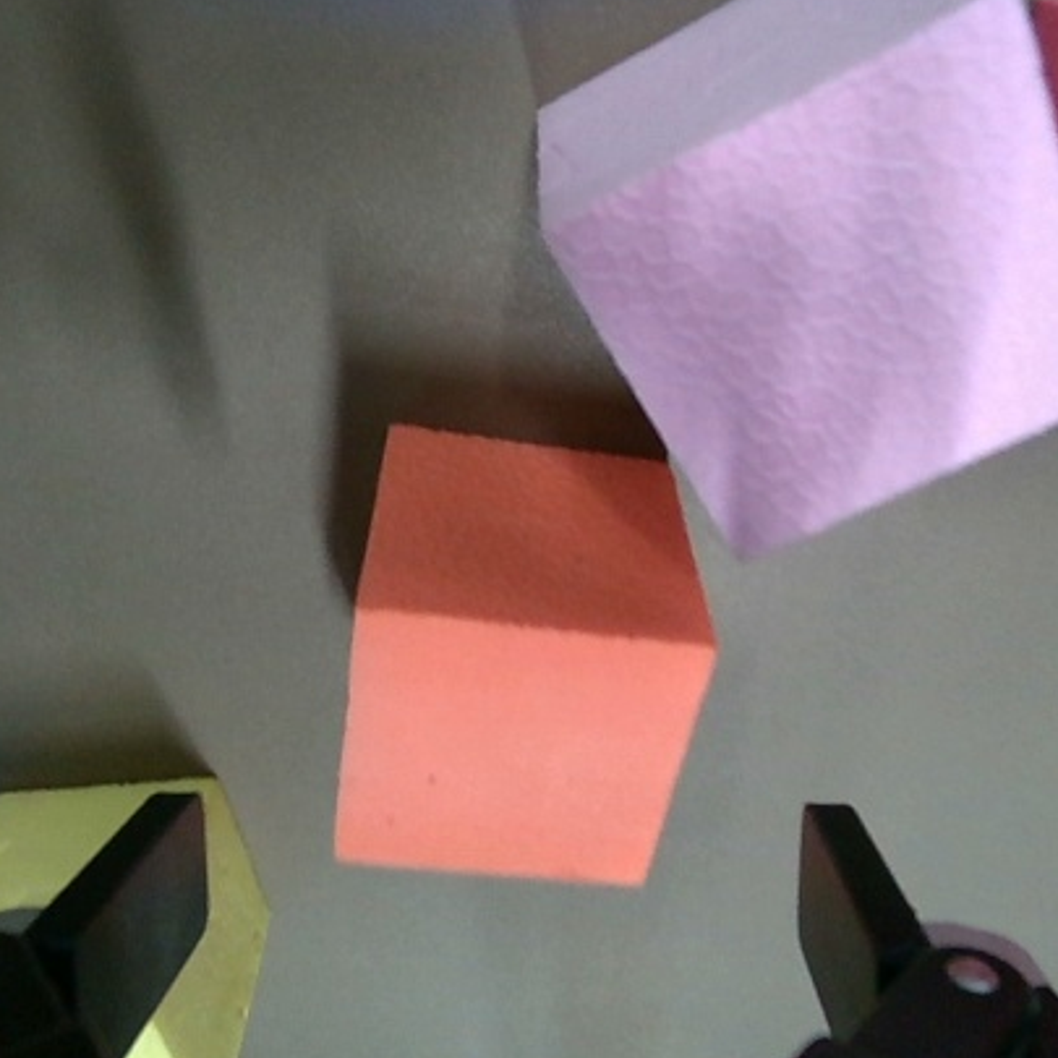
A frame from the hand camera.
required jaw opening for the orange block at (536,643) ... 5.9 cm
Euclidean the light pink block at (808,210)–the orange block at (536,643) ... 7.9 cm
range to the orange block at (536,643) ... 16.3 cm
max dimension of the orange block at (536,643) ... 8.3 cm
